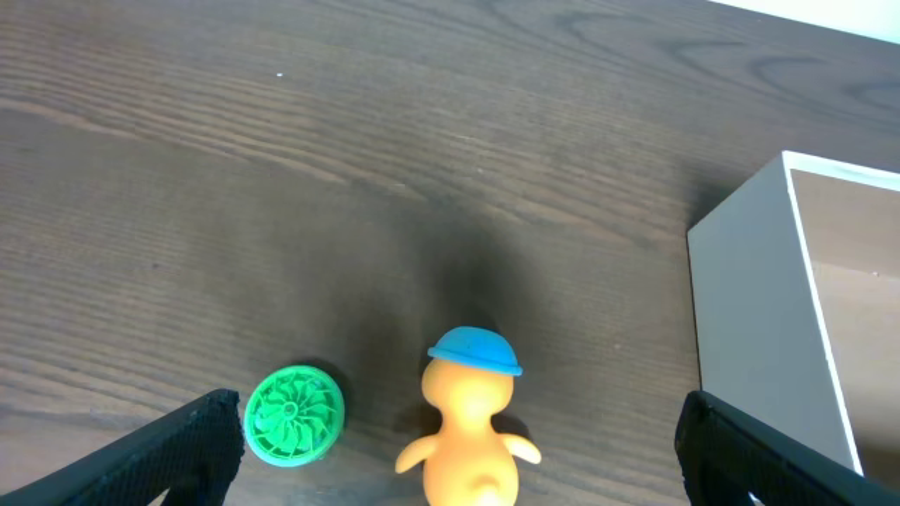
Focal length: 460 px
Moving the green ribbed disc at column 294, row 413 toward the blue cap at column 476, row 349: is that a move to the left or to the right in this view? right
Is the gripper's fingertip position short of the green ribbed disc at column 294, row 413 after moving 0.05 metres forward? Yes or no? yes
